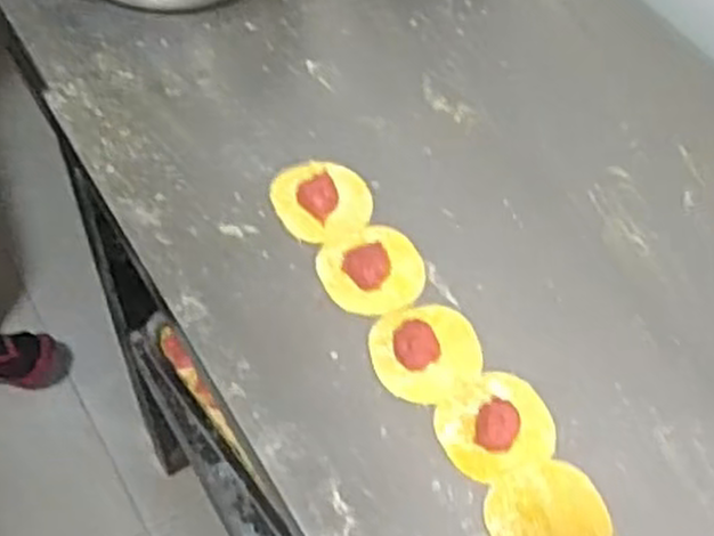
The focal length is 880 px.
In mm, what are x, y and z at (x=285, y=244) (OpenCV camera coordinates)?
(-57, -19, 707)

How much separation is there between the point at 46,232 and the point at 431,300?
1.028 metres

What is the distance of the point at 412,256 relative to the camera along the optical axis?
2.309 feet

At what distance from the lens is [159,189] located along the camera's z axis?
2.381 feet

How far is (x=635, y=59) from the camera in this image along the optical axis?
2.846ft

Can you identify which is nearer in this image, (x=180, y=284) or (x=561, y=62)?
(x=180, y=284)

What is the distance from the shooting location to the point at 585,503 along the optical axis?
600 millimetres

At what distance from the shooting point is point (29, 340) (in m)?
1.372

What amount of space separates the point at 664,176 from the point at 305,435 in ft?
1.340

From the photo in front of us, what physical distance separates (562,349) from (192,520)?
837 millimetres

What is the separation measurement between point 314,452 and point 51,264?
1.032m

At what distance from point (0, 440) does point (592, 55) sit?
103.5 cm

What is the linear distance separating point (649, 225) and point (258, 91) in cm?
36.9

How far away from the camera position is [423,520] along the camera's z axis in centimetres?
58.6

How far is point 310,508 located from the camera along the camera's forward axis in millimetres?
586

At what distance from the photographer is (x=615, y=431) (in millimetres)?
641

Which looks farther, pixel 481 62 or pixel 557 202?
pixel 481 62

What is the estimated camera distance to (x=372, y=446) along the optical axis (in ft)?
2.026

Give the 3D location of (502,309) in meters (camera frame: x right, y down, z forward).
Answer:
(0.116, 0.033, 0.694)

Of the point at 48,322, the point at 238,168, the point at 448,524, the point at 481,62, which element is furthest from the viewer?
the point at 48,322

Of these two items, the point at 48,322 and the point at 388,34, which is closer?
the point at 388,34

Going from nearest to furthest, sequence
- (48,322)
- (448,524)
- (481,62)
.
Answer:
(448,524)
(481,62)
(48,322)

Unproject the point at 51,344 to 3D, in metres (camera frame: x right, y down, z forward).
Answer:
(-0.473, 0.119, 1.382)
